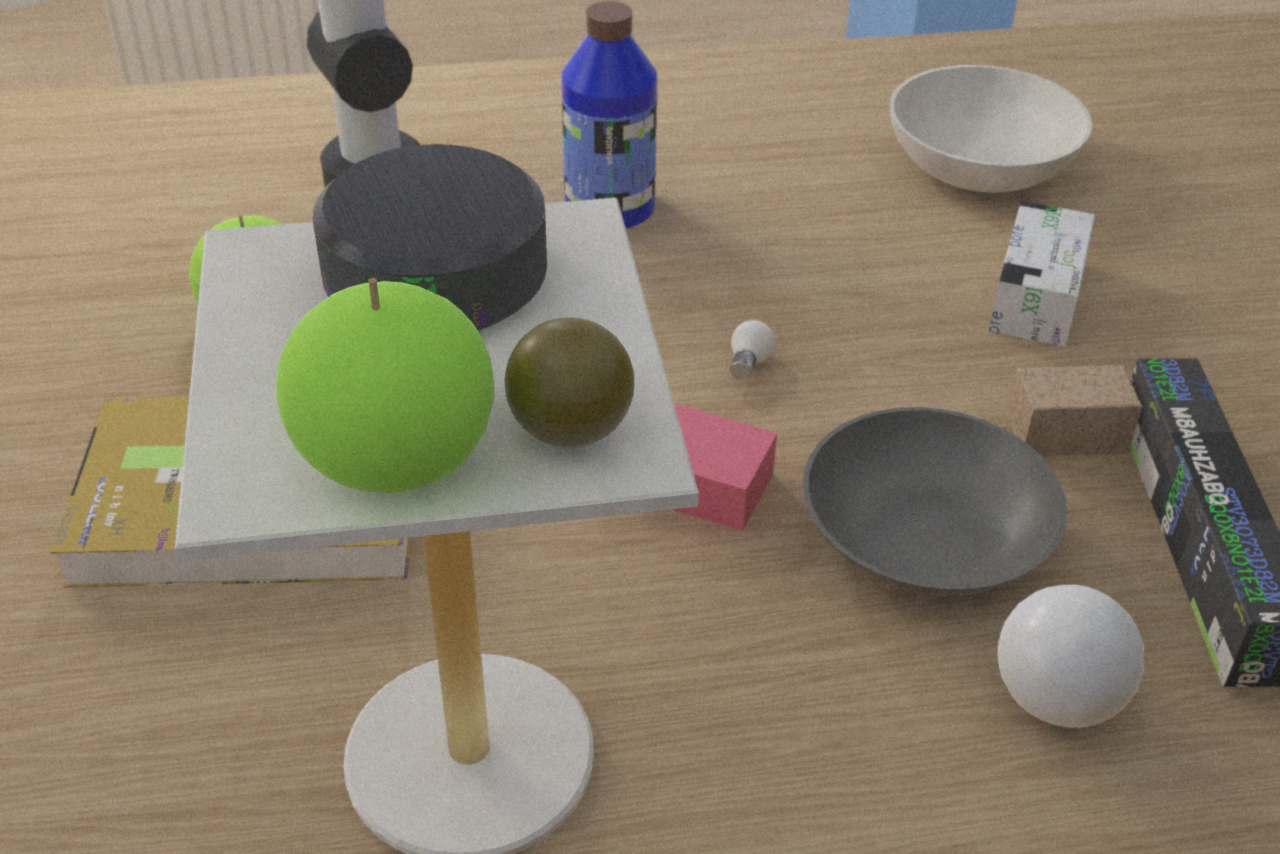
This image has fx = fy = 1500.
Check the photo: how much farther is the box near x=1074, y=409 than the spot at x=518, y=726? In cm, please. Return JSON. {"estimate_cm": 13.4}
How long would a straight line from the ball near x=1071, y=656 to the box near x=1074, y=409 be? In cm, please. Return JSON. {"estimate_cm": 20.5}
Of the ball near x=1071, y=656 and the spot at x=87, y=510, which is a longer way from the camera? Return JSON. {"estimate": "spot at x=87, y=510"}
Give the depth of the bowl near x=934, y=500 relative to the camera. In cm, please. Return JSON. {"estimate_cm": 83.0}
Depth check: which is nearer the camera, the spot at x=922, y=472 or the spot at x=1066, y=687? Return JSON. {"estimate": "spot at x=1066, y=687"}
